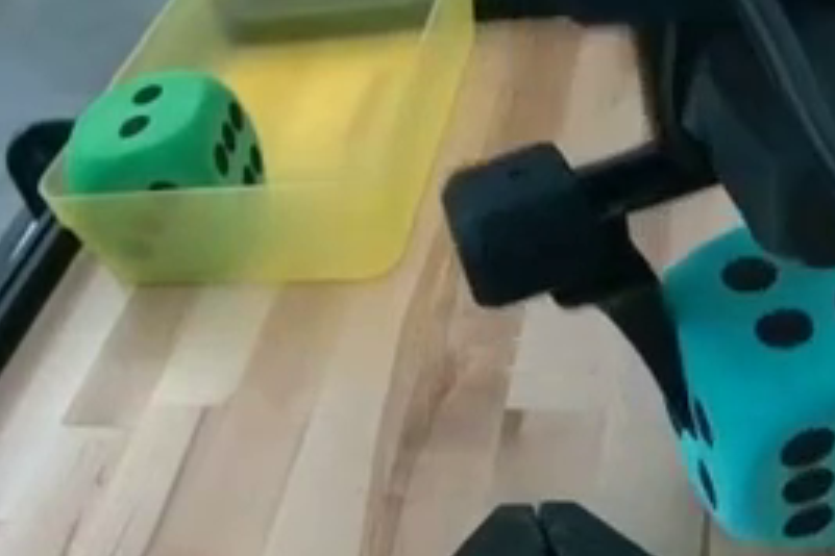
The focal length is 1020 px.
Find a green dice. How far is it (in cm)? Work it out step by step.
Location: (164, 135)
Opposite edges: (73, 136), (251, 126)
Span in pixels = sqrt((251 - 73)**2 + (136 - 126)**2) = 178 px
Real span ~ 9.0 cm
Depth = focal length * real span / span in pixels = 1020 * 9.0 / 178 = 51.6 cm
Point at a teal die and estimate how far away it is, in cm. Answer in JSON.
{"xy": [830, 429], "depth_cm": 28.8}
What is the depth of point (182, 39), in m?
0.634
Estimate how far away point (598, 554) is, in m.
0.091
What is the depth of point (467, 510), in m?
0.404
